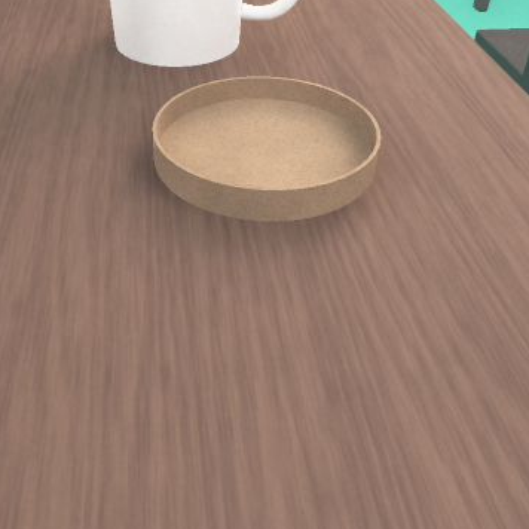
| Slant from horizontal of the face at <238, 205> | 90 deg |
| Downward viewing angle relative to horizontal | 41 deg |
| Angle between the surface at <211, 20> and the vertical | 2 deg |
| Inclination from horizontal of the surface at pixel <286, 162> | 0 deg |
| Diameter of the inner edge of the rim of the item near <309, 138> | 11 cm |
